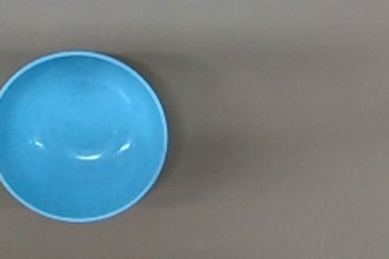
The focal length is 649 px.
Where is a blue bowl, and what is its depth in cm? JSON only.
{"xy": [77, 135], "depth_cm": 52.9}
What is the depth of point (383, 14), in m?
0.54
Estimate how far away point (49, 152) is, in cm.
52.5
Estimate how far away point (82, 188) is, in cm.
51.9
